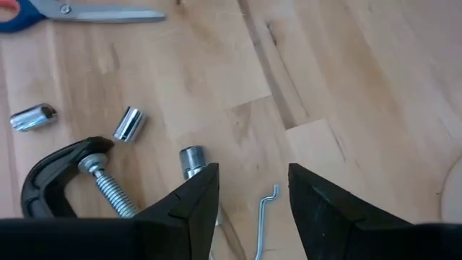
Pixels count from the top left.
Which way is the scissors at pixel (45, 10) from the gripper, left or right? -> Left.
How far ahead, along the approach direction, is the scissors at pixel (45, 10) from the gripper fingers? -> 14.2 cm.
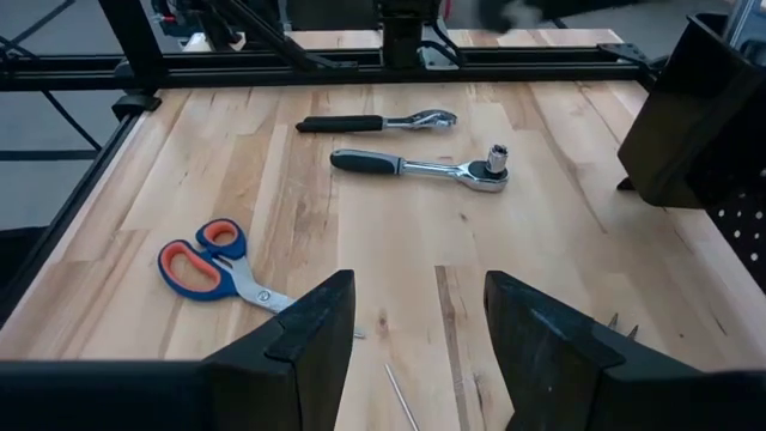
Which way is the scissors at pixel (219, 261) from the gripper, left or right? -> Left.
How far ahead, along the approach direction, is the scissors at pixel (219, 261) from the gripper fingers? -> 21.9 cm.
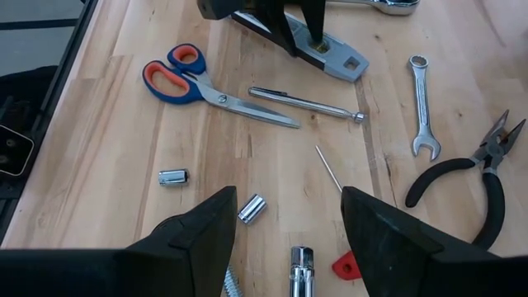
Which way is the dark-handled pliers at pixel (497, 143) from the gripper, left or right? -> Right.
How far ahead, along the approach direction, is the wrench at pixel (426, 140) from the gripper fingers? -> 15.5 cm.
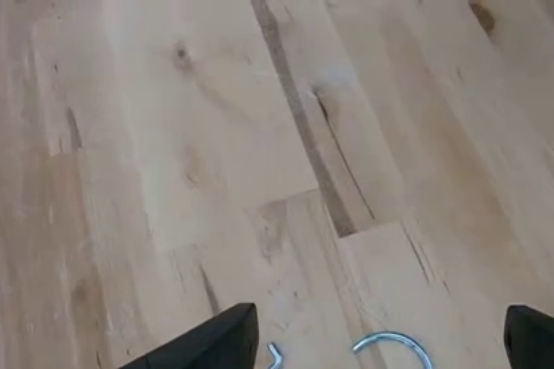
Which way is the silver hook at pixel (386, 336) from the gripper, left or right? -> Right.
How far ahead, along the approach direction, is the silver hook at pixel (386, 336) from the gripper fingers? -> 8.3 cm.
